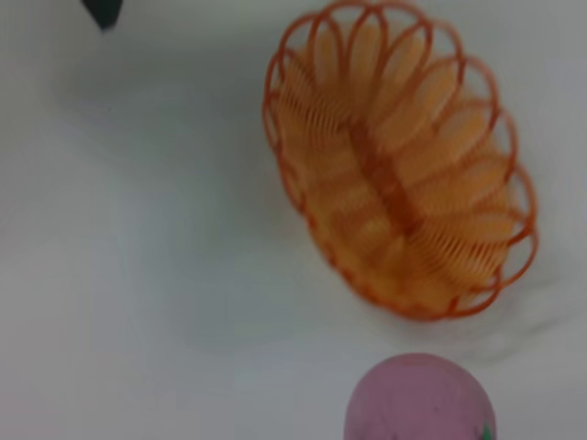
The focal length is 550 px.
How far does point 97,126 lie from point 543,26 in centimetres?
28.5

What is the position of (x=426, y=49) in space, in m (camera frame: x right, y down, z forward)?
(0.073, -0.099, 0.323)

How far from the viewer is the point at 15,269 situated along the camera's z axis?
0.31 metres

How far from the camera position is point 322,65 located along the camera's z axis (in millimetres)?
322

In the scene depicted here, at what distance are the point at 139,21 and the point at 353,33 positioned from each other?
0.444ft

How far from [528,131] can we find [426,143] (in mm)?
67

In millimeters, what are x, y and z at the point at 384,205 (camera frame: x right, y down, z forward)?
(49, -9, 318)

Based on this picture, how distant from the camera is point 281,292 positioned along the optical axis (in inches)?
12.18

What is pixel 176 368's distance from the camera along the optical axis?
295mm

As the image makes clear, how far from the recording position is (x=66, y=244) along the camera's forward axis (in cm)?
31.2

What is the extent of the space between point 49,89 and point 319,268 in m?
0.20

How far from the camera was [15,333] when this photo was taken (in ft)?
0.98

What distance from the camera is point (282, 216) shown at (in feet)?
1.05

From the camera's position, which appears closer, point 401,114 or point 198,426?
point 198,426

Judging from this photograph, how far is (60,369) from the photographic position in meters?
0.29

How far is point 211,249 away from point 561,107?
0.754 ft

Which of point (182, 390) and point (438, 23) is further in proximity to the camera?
point (438, 23)

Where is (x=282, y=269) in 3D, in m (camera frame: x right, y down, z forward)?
(-0.010, 0.027, 0.313)

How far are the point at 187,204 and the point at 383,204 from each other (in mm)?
113

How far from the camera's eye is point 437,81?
1.050 ft
